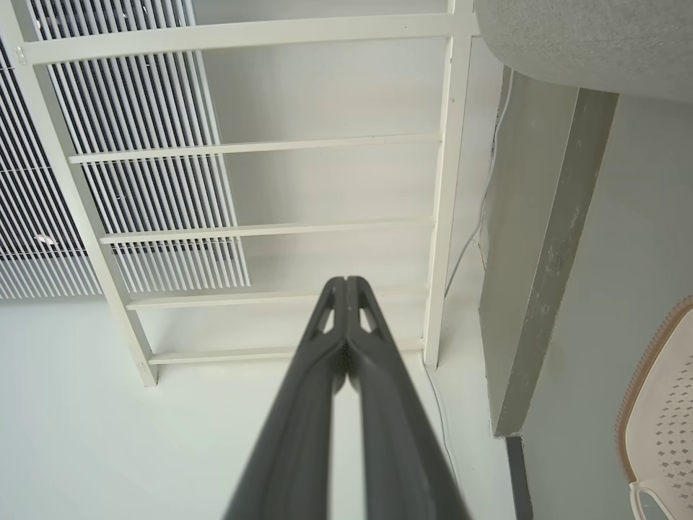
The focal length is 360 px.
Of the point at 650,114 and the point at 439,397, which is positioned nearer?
the point at 650,114

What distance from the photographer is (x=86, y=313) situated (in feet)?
3.532

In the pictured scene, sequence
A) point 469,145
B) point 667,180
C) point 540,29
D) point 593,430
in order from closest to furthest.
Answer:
point 540,29 < point 667,180 < point 593,430 < point 469,145

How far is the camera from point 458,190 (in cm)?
100.8

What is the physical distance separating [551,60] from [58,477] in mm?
1412

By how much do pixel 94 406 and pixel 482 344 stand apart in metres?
1.157

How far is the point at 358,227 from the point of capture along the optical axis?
83.7cm

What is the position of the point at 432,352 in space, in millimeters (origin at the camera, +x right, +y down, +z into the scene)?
(245, 263, 1017)

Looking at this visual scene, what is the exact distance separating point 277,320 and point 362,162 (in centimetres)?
52.5

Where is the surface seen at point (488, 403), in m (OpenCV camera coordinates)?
(0.408, 0.411, 1.025)

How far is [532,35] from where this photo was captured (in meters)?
0.272

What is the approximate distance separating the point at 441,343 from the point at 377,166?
0.550 meters

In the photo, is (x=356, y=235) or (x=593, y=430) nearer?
(x=593, y=430)

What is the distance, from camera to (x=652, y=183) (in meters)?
0.528

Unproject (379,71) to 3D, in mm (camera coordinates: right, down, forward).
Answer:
(84, -472, 877)

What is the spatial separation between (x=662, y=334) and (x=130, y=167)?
94.4 centimetres

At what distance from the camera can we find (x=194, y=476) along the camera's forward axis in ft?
3.114

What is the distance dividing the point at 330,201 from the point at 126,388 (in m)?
0.815

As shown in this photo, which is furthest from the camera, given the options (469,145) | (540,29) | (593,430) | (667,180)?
(469,145)

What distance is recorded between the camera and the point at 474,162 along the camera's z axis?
3.209 ft

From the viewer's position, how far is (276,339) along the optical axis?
1.053m

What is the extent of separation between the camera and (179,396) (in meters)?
1.008

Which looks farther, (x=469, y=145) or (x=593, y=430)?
(x=469, y=145)
